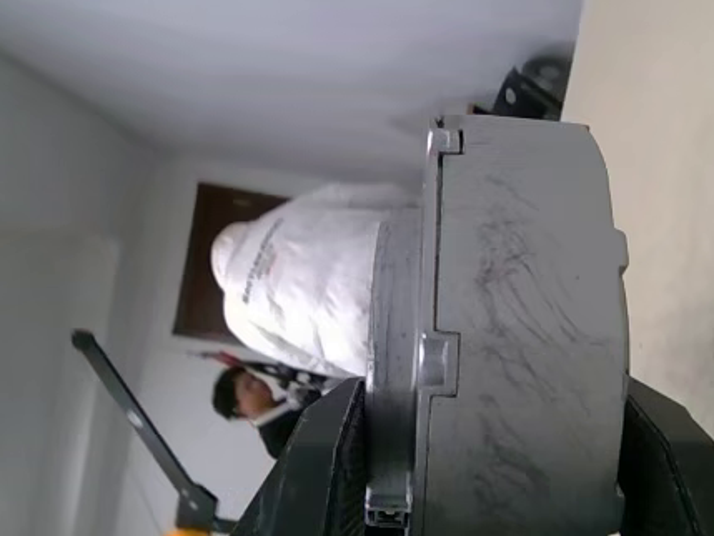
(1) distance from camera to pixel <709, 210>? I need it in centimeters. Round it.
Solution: 31 centimeters
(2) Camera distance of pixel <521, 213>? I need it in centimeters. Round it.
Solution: 9 centimeters
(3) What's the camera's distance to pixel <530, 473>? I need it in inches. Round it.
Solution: 3 inches
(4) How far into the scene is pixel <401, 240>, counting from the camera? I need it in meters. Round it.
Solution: 0.10 meters
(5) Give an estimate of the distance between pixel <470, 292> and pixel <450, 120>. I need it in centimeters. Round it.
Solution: 3 centimeters
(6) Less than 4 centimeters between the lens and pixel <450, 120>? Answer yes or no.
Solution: no
